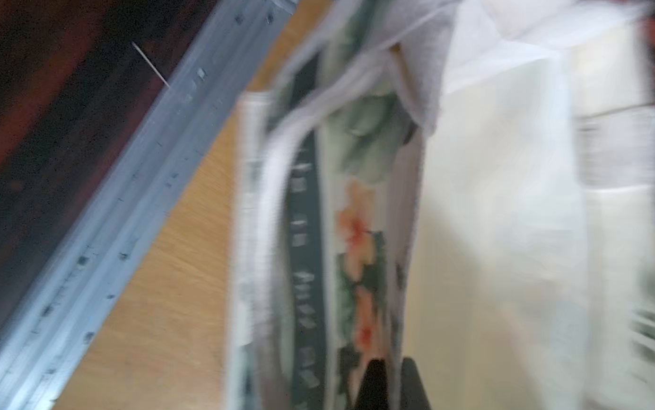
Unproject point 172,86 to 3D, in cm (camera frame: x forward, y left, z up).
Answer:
(37.1, 16.1, 11.9)

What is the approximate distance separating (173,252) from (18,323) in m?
0.141

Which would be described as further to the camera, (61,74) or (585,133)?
(61,74)

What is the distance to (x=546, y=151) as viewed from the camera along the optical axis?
0.506 ft

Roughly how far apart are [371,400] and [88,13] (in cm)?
28.7

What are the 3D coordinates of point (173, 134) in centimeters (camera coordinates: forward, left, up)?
(38.0, 16.3, 7.3)

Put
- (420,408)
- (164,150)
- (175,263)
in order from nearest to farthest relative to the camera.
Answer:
(420,408) → (175,263) → (164,150)

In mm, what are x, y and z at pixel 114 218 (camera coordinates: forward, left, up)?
(369, 212, -11)

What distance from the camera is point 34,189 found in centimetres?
28.9

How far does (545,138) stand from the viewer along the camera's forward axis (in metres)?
0.152

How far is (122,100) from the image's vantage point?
32.2 cm

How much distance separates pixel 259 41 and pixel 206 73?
0.068 metres

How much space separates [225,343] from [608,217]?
0.335 metres

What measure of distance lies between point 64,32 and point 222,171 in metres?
0.153

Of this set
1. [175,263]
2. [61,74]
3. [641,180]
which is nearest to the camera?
[641,180]

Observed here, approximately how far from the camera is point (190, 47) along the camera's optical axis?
366 mm

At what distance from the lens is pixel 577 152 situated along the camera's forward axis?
0.149m

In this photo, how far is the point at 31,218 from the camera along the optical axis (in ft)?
0.997

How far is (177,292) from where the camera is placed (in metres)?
0.340

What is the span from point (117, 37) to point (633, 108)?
0.350 meters

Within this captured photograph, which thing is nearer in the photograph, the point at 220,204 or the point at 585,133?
the point at 585,133

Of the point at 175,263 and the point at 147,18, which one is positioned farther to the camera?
the point at 175,263

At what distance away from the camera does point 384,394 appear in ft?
0.246
